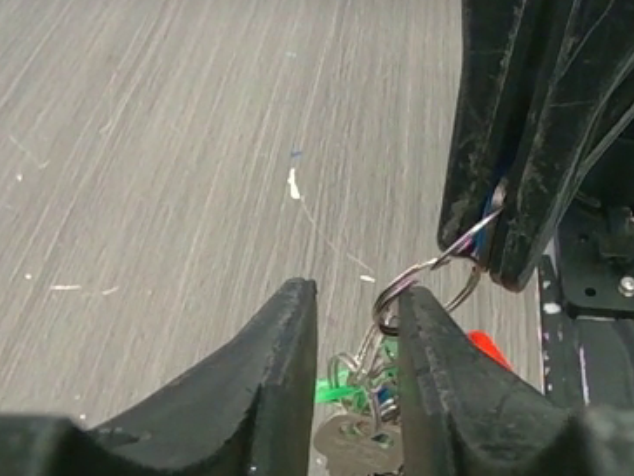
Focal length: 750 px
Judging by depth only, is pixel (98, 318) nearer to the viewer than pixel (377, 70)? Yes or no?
Yes.
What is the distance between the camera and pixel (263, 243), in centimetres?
45.2
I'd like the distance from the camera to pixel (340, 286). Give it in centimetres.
42.5
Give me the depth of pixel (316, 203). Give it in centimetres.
47.2
